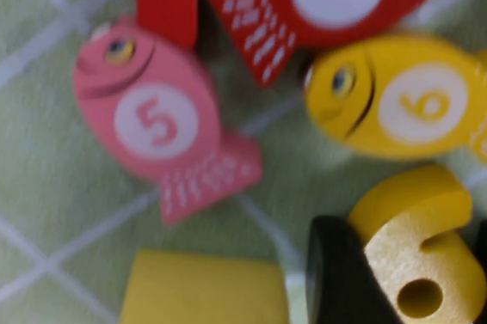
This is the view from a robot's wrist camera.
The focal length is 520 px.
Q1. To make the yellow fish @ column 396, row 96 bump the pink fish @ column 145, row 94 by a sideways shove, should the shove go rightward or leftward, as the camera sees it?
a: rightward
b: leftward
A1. b: leftward

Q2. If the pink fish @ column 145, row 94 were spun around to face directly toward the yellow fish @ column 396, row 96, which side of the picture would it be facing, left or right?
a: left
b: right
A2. b: right

